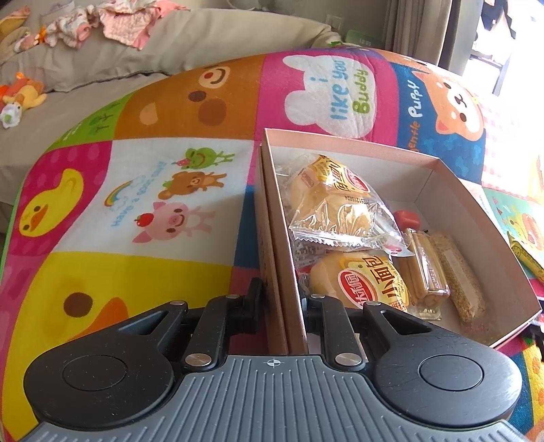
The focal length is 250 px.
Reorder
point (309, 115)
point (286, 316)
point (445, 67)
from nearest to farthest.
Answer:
point (286, 316), point (309, 115), point (445, 67)

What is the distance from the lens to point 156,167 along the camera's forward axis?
29.2cm

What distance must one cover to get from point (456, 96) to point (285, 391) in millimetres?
488

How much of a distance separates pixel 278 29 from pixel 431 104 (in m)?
0.688

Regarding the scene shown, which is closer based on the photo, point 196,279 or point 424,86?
point 196,279

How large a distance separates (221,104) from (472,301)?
0.342m

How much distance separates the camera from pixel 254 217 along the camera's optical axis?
219mm

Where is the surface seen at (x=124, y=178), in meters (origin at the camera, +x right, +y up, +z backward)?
(-0.189, 0.060, -0.280)

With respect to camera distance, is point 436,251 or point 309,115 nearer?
point 436,251

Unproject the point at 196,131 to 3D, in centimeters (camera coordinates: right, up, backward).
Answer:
(-9.9, 12.0, -29.8)

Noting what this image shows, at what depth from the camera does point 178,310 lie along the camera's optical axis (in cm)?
8.2

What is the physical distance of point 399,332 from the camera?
0.074 meters

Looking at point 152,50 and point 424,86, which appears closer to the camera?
point 424,86

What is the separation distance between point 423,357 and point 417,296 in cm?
12.4

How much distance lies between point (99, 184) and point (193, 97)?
6.70 inches

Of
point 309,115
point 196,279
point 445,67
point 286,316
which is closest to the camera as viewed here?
point 286,316

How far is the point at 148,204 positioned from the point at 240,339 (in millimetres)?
167

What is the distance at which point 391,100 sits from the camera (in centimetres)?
30.7

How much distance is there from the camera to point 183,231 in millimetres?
199

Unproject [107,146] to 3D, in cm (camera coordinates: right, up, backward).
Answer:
(-23.1, 10.9, -28.5)

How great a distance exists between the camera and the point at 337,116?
30.9 cm

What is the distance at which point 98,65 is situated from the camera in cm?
71.1

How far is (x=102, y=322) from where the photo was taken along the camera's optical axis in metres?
0.133
